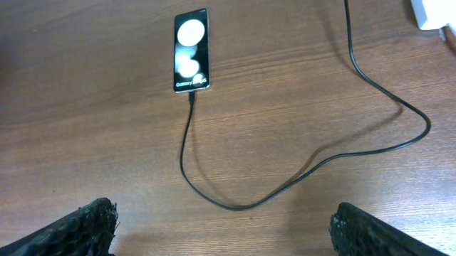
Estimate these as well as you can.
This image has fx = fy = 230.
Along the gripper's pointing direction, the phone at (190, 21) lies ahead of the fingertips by 424 mm.
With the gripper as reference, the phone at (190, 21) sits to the left.
